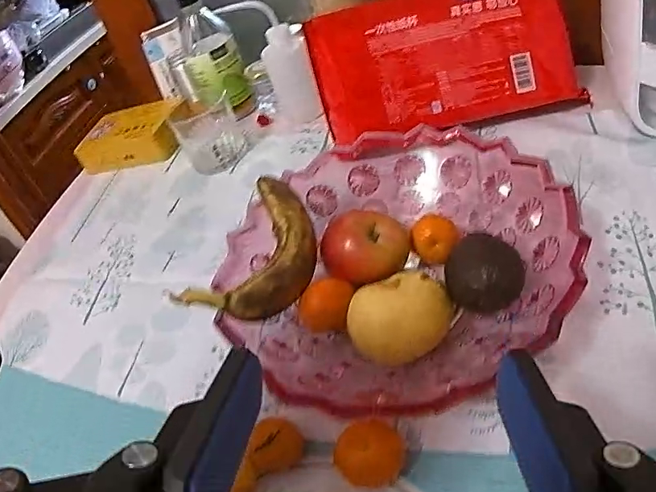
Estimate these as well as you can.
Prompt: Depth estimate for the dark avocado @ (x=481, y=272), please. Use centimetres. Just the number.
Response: 32.0

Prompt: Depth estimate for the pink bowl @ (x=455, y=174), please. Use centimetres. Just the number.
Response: 43.1

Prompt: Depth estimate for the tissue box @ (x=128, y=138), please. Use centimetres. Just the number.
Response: 64.3

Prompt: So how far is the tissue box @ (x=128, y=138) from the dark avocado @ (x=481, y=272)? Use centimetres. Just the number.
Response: 56.3

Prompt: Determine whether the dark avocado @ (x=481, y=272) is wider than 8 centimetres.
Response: No

